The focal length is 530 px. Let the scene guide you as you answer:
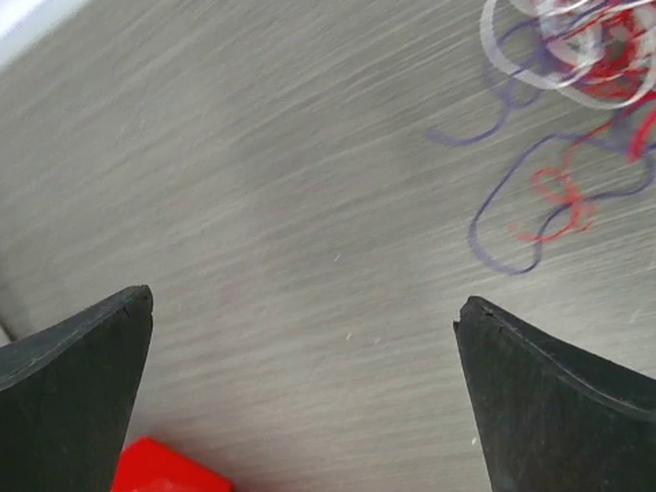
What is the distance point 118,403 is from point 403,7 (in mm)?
289

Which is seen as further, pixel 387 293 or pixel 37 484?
pixel 387 293

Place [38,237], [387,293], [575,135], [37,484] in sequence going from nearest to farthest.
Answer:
[37,484] < [575,135] < [387,293] < [38,237]

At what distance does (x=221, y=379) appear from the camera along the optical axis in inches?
17.15

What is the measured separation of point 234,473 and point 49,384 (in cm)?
39.5

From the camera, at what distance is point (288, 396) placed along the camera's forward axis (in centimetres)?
41.0

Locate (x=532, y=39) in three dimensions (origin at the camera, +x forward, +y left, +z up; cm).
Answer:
(29.8, -11.5, 11.6)

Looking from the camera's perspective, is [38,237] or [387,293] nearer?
[387,293]

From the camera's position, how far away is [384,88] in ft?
1.11

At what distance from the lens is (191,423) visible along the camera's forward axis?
0.46 m

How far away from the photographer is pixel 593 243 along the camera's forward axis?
30.4cm

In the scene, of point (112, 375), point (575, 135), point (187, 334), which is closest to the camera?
point (112, 375)

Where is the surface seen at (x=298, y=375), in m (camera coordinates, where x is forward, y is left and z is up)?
(0.403, 0.023, -0.098)

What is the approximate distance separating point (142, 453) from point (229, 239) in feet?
0.69

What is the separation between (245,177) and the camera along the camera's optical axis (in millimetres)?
393

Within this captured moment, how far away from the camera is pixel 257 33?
0.37m

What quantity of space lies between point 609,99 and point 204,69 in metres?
0.27

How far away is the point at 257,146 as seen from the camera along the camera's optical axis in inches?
15.11

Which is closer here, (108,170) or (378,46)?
(378,46)

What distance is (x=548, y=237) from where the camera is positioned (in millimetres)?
313

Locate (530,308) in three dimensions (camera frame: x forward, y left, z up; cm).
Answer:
(32.4, -12.3, -3.8)

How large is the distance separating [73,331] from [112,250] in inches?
15.03

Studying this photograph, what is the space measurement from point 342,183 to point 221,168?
101 millimetres
